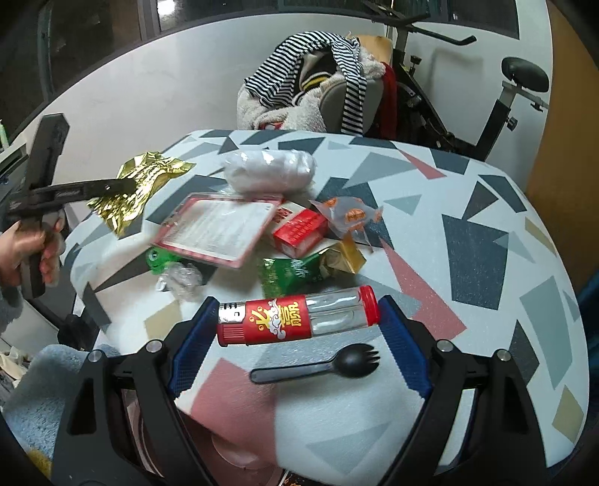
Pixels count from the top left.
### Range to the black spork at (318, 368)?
Around 16.0 cm

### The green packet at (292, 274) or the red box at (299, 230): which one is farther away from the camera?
The red box

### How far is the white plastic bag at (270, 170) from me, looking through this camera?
Around 25.6 cm

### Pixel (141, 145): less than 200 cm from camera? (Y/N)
Y

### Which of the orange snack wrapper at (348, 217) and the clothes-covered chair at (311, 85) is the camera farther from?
The clothes-covered chair

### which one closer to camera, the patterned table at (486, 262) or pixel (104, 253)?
The patterned table at (486, 262)

